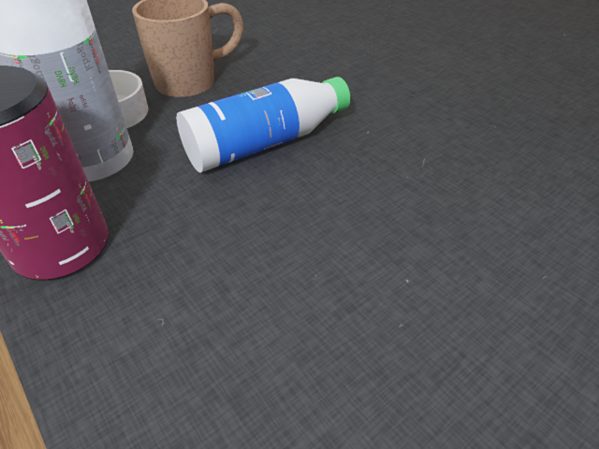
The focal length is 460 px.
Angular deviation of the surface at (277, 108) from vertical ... 46 degrees
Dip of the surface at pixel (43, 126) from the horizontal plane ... 90 degrees
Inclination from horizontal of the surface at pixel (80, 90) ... 90 degrees
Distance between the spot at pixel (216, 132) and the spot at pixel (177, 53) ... 13.2 centimetres
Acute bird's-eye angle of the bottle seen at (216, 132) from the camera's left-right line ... 32 degrees
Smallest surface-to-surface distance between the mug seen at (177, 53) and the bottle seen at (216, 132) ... 8.4 centimetres
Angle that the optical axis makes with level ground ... 45 degrees
